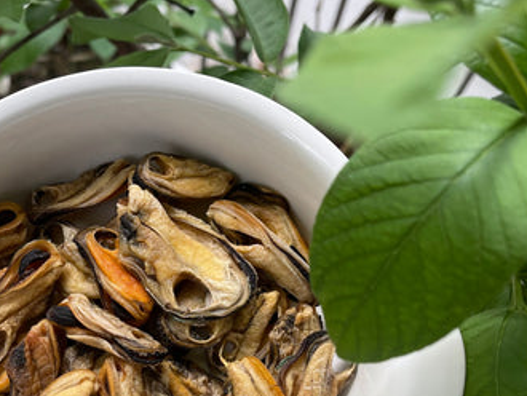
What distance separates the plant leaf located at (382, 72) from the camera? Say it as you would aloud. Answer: twenty-six centimetres
